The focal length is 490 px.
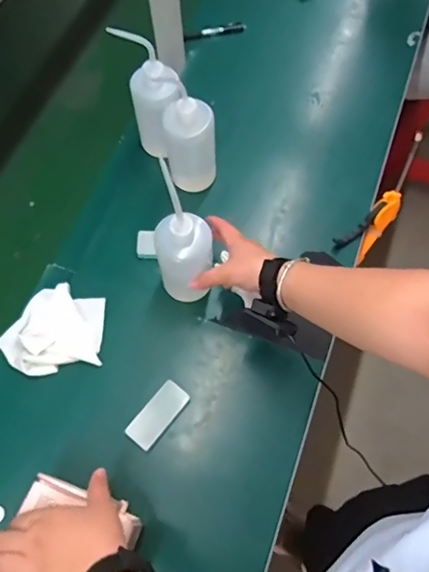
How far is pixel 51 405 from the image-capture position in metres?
0.67

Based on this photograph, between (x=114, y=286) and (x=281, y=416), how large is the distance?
0.31 m

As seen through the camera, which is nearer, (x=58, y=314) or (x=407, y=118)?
(x=58, y=314)

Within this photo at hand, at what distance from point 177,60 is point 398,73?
434 millimetres

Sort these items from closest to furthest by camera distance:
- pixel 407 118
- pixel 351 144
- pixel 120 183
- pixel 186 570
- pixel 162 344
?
pixel 186 570
pixel 162 344
pixel 120 183
pixel 351 144
pixel 407 118

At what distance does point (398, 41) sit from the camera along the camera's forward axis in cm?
96.2

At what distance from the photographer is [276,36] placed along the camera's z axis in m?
0.95

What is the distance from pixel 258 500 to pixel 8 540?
30.9cm

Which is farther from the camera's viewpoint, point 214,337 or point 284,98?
point 284,98

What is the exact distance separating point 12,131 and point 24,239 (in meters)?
0.38

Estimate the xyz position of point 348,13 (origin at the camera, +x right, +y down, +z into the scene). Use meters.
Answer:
(0.268, -0.546, 0.978)

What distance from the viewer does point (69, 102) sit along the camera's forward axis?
3.168 ft

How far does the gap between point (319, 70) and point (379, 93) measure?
0.12 m

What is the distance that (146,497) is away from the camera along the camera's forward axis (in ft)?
2.12

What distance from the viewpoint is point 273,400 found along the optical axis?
68.8cm

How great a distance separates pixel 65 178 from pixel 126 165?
245 mm

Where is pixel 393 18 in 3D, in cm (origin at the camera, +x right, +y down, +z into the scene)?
(35.8, -53.5, 98.0)

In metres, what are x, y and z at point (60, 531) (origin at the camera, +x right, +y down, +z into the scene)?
(-0.151, 0.240, 0.486)

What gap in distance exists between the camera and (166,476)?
65.7cm

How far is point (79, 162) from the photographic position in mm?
1008

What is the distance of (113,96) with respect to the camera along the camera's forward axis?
956 mm

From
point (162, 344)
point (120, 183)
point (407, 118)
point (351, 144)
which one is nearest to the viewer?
point (162, 344)
